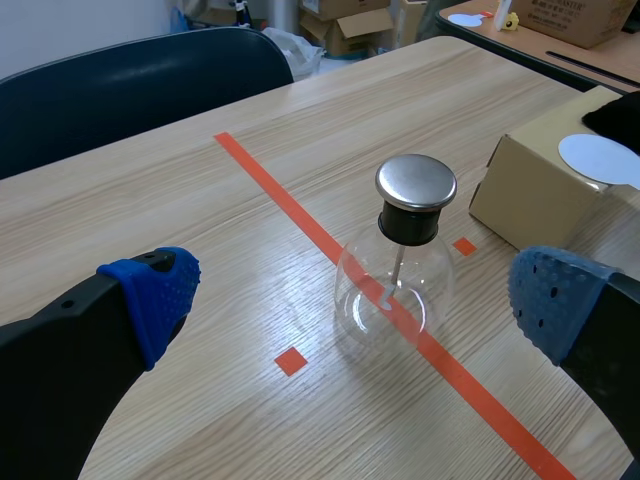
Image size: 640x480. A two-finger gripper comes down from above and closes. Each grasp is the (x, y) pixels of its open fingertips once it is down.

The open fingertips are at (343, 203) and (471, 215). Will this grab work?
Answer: Yes

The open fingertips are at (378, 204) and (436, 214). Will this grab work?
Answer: No

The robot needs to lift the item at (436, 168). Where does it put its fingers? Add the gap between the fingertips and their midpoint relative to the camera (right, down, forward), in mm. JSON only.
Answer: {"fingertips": [[355, 201], [460, 226]], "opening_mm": 71, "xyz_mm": [55, -23, 261]}

